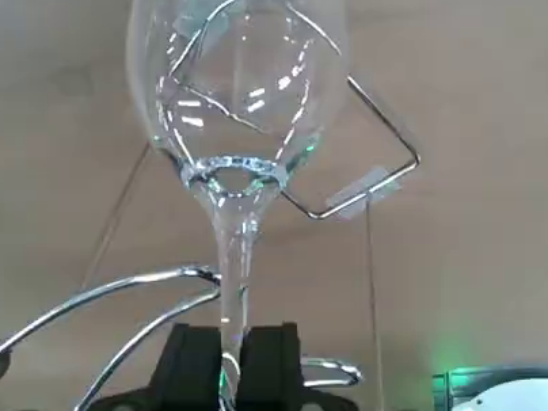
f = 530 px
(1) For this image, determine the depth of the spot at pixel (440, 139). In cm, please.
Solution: Approx. 42.3 cm.
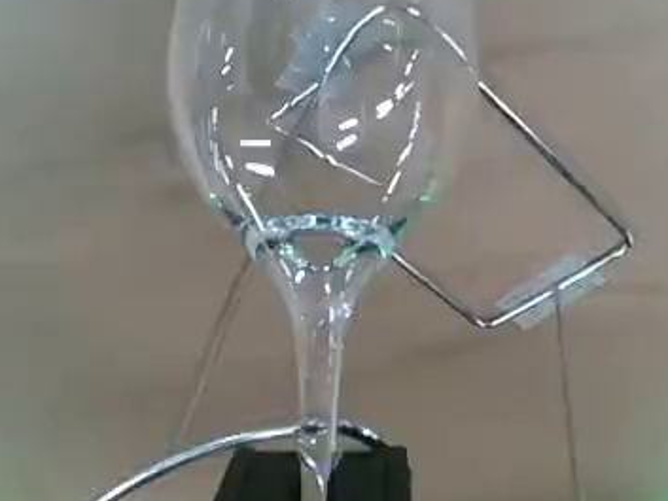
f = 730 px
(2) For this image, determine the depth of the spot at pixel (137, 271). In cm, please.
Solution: Approx. 49.4 cm.
